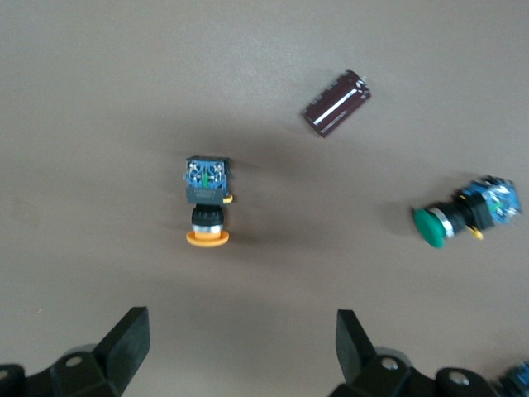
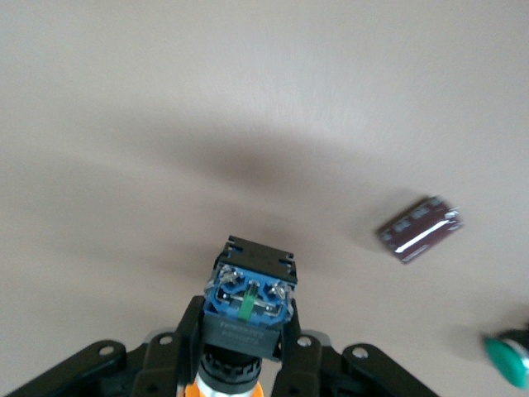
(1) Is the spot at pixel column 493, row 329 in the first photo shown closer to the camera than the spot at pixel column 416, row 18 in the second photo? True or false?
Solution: False.
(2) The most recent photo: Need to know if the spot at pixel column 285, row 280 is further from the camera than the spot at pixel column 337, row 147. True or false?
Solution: False.
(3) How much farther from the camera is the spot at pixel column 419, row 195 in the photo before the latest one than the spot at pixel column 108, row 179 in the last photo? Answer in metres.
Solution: 0.044m.
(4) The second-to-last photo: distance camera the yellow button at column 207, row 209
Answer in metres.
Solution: 0.285m.
